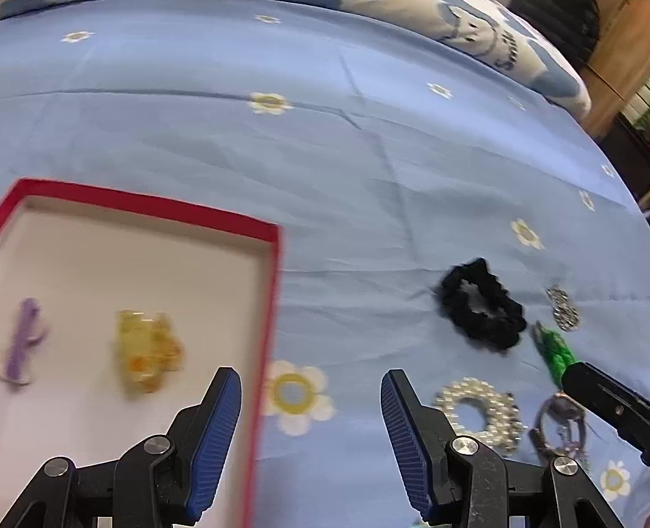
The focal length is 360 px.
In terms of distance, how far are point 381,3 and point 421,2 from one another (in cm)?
11.5

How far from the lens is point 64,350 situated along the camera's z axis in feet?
0.538

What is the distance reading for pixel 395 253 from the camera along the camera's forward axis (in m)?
0.287

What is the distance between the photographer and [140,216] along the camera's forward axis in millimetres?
227

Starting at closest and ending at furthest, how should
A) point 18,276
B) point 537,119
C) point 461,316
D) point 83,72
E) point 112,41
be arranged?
point 18,276 < point 461,316 < point 83,72 < point 112,41 < point 537,119

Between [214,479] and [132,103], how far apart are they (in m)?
0.357

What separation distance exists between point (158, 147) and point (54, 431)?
239mm

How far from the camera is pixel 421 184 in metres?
0.350

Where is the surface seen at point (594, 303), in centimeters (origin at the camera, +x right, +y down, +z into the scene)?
(34.5, 4.3, 36.0)

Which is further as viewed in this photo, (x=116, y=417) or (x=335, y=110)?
(x=335, y=110)

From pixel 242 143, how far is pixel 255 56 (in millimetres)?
202

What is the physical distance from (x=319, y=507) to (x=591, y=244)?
53.6 centimetres

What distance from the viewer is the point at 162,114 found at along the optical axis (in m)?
0.302

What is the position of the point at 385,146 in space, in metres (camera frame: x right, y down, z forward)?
(0.066, -0.128, 0.372)

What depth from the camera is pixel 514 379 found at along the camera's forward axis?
0.830 feet

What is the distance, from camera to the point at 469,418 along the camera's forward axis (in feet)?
0.721

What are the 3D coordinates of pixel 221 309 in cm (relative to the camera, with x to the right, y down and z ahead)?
(-6.4, 2.8, 21.5)

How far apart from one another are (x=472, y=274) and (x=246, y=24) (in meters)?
0.519

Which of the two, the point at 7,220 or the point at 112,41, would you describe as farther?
the point at 112,41

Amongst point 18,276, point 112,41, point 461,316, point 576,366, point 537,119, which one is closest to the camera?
point 576,366

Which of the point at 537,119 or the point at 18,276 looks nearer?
the point at 18,276

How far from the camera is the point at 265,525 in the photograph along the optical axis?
0.145 m

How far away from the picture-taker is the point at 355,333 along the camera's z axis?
23.4 cm
